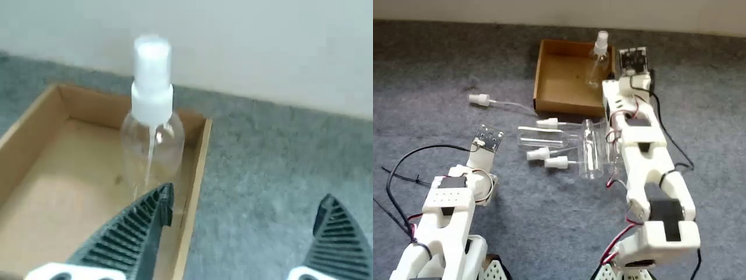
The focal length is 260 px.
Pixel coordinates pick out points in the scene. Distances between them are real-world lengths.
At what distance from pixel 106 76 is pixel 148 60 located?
0.238 meters

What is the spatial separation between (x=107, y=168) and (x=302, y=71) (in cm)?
24.0

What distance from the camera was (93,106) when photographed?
26.8cm

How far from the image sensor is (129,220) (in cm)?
9.7

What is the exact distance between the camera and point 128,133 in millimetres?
157

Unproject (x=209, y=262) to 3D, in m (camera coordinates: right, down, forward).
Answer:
(0.013, 0.094, 0.204)

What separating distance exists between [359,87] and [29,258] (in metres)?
0.367

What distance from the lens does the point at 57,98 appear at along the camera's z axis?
0.255 m

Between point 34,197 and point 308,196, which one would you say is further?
point 308,196

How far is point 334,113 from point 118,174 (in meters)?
0.274

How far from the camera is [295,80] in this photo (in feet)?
1.032

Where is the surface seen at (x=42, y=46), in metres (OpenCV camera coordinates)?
(-0.189, -0.118, 0.332)

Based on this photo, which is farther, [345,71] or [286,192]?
[345,71]

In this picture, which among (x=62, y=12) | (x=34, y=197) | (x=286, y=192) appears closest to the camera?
(x=34, y=197)

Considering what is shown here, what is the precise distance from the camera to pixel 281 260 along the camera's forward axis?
212 mm

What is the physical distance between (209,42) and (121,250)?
0.840ft

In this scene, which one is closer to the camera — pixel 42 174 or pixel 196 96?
pixel 42 174

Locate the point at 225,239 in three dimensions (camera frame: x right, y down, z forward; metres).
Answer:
(0.027, 0.082, 0.217)

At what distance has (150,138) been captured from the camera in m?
0.152

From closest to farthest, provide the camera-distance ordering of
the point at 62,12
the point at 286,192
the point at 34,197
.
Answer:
1. the point at 34,197
2. the point at 286,192
3. the point at 62,12

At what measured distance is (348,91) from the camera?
0.316 meters

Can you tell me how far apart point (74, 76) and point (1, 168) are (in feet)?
0.542

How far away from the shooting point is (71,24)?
0.996 ft
